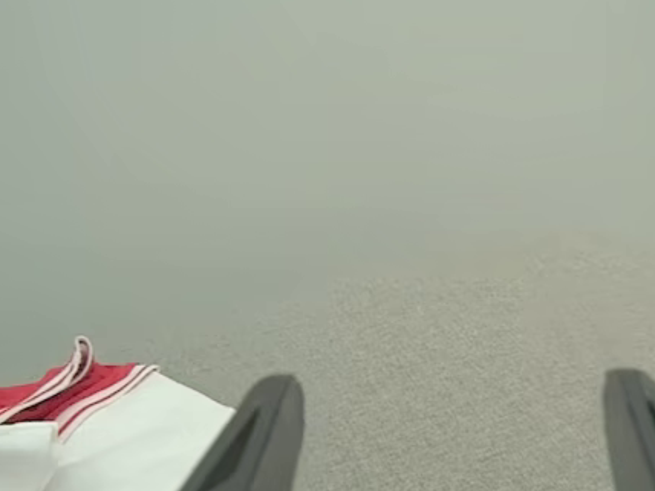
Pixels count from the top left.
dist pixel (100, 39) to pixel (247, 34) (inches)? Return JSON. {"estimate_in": 5.3}
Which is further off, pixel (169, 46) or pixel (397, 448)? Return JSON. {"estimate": "pixel (169, 46)"}
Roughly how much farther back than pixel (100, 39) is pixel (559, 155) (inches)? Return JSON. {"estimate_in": 5.4}
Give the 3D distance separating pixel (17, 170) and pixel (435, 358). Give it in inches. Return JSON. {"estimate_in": 20.7}
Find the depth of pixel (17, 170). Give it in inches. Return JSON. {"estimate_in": 30.4}
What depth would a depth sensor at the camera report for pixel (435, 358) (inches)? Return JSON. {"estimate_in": 15.9}
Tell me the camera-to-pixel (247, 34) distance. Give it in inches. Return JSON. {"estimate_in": 30.7}
